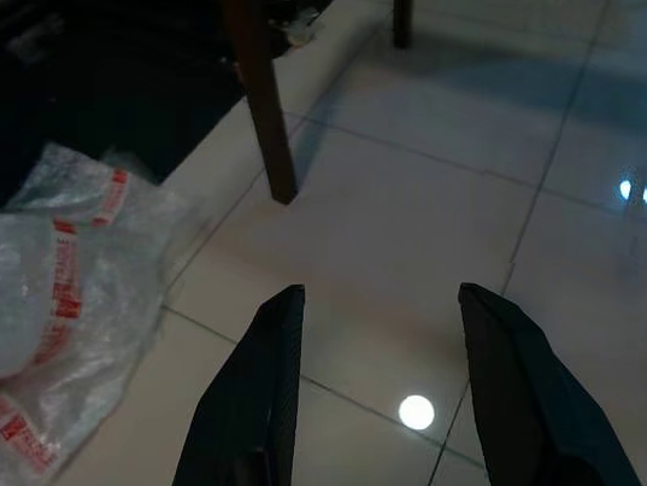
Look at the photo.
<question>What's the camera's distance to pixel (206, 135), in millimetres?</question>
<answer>Around 1131 millimetres</answer>
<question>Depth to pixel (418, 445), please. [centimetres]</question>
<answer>Around 72.7 centimetres</answer>
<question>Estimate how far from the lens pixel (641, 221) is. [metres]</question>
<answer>Around 0.926 metres</answer>
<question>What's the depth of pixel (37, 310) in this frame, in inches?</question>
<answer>Around 29.1 inches</answer>
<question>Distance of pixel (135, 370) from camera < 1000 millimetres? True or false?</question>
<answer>True</answer>
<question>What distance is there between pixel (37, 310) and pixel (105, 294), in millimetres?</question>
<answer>Around 109 millimetres</answer>
